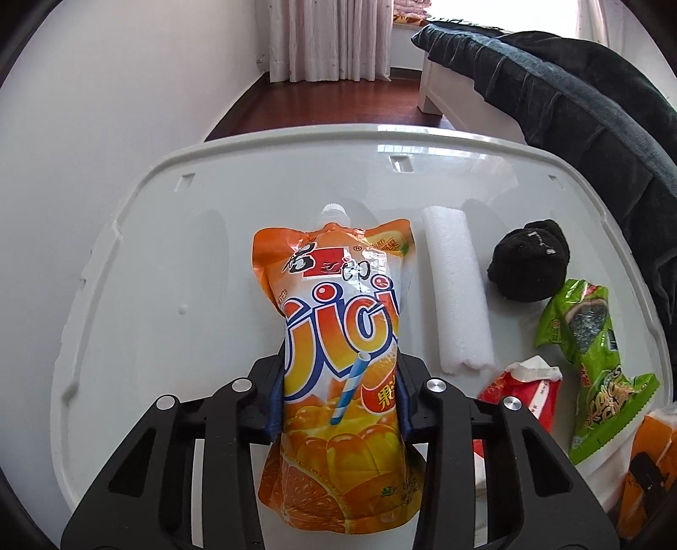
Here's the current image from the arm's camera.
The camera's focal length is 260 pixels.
Question: From this vantage point, how far off is the spot at (495, 155)? Reply in plain English.
Answer: It's roughly 257 mm from the lens.

Question: how far between the worktop at (169, 253) and the slippery juice pouch at (338, 355)
Reply in plain English.
Answer: approx 175 mm

Question: Which is the far one, the worktop at (169, 253) or the slippery juice pouch at (338, 355)? Reply in plain English.
Answer: I'd go with the worktop.

Question: Quick one: how much further out is the spot at (410, 187) than the spot at (189, 350)? Reply in plain English.
Answer: Just about 77 mm.

Question: Please tell me the depth of the spot at (452, 72) as seen from the camera. Reply in plain English.
Answer: Its depth is about 687 mm.

Question: How far away does the spot at (386, 338) sit from the point where this was shot? Reply in plain English.
Answer: 89 mm, roughly.

Question: Has the spot at (409, 394) got more than 40 mm of space between it and the camera? Reply YES or NO.
Answer: YES.

